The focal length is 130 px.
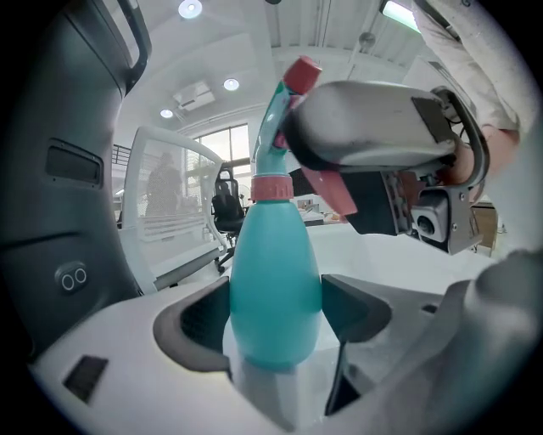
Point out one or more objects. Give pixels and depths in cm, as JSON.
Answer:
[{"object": "teal spray bottle", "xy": [277, 288], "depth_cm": 8.1}, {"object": "pink collar", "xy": [273, 189], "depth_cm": 9.5}]

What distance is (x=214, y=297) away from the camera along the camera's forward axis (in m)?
0.075

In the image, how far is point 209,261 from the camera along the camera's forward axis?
1.791 ft

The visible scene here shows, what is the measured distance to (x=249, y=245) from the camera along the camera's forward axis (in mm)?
90

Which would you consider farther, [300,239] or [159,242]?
[159,242]

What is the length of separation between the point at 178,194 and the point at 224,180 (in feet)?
4.098

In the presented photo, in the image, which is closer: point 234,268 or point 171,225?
point 234,268

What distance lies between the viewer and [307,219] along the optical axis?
102.8cm

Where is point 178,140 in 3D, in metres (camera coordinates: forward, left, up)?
(0.352, 0.332, 0.264)

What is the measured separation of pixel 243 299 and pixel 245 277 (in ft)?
0.061

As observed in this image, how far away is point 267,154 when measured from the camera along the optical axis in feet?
0.313

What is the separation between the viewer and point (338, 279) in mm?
87

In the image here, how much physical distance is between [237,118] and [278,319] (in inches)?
226.62

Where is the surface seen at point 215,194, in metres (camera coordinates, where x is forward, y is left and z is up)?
(1.521, 0.720, 0.272)

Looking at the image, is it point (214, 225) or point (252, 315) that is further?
point (214, 225)

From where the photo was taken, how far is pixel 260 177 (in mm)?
96

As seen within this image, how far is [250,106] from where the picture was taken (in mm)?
3600

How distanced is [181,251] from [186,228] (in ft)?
0.353
